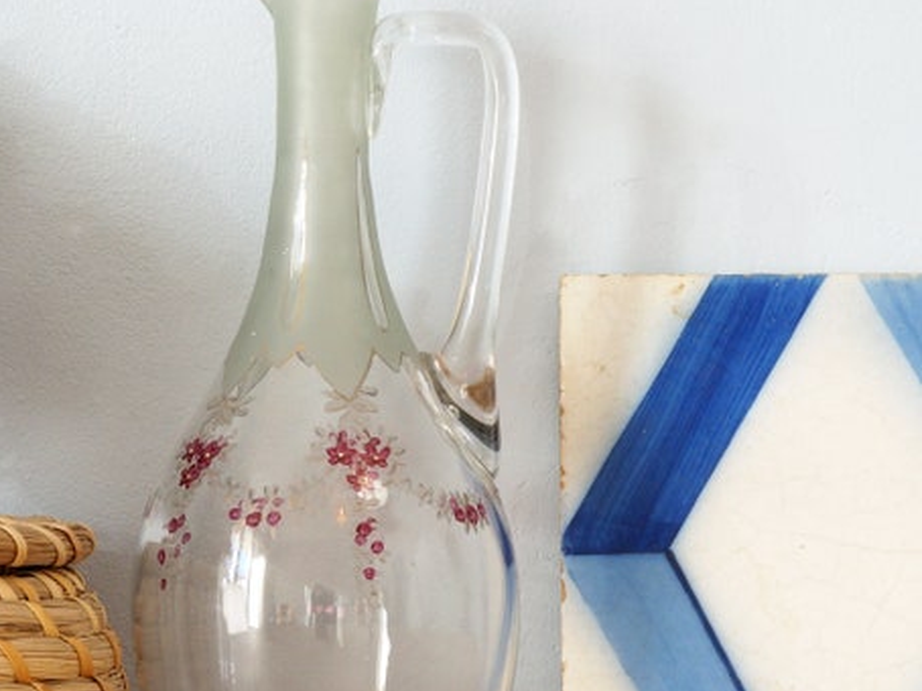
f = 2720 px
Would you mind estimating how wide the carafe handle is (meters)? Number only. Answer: 0.041
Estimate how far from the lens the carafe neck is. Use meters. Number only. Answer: 0.681
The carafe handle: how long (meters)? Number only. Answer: 0.117
